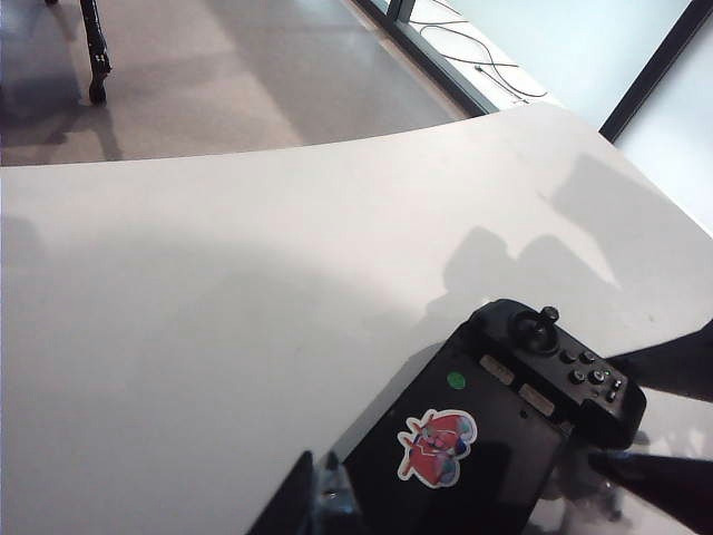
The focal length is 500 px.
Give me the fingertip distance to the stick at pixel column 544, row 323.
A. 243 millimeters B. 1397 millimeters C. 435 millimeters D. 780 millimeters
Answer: A
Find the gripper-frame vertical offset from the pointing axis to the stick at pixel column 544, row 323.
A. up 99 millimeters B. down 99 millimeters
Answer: B
